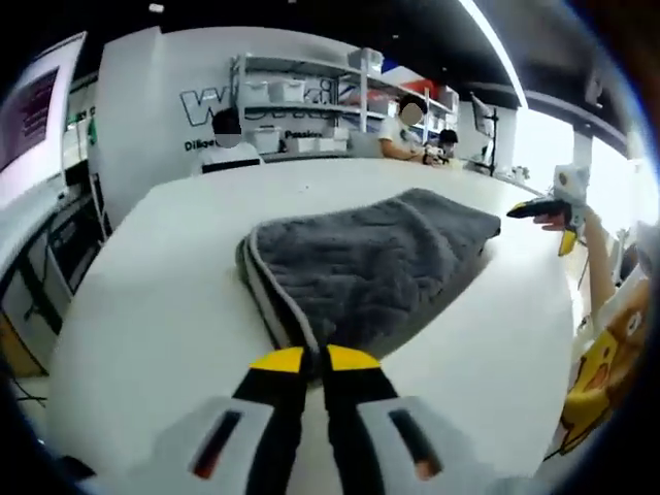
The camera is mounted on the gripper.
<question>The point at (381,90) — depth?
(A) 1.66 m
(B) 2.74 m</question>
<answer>B</answer>
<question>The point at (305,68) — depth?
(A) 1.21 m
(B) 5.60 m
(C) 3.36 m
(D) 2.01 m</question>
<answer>D</answer>
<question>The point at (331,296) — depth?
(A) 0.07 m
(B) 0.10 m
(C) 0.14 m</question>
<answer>C</answer>
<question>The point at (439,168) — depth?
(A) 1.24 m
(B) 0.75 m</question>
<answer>A</answer>
